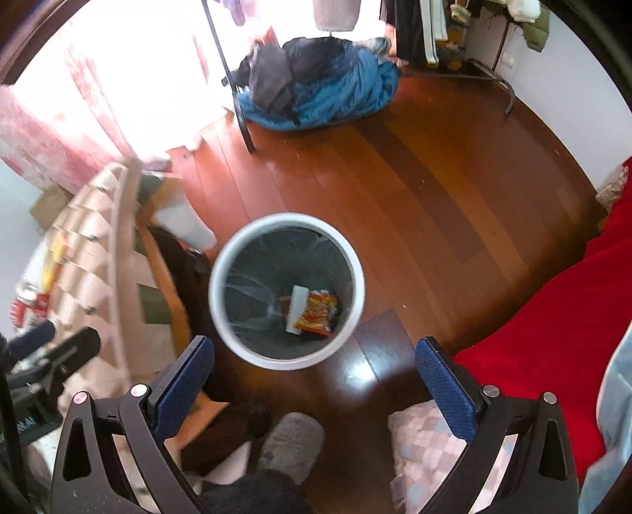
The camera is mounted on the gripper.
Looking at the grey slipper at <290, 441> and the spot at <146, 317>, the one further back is the grey slipper at <290, 441>.
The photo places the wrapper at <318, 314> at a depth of 20.4 inches.
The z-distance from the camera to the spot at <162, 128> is 28.5 inches.
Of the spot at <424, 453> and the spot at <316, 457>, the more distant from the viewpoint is the spot at <316, 457>.
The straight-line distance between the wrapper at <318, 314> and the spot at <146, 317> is 13.5 inches.
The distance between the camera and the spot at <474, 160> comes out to 27.4 inches.
